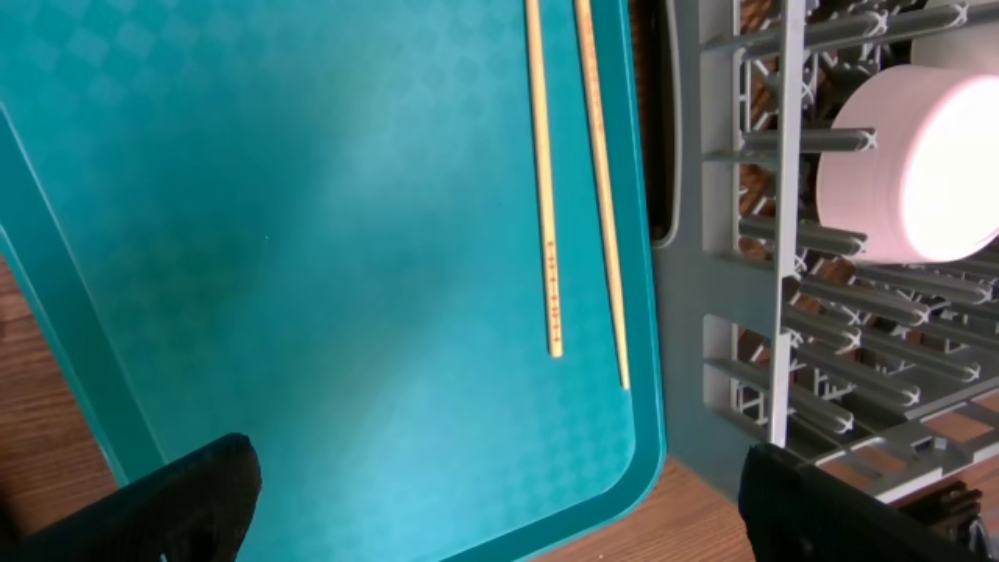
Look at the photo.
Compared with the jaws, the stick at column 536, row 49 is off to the right.
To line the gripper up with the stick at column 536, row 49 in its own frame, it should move 1.9 centimeters to the right and 6.5 centimeters up.
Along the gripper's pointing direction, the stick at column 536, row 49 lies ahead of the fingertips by 22.0 centimeters.
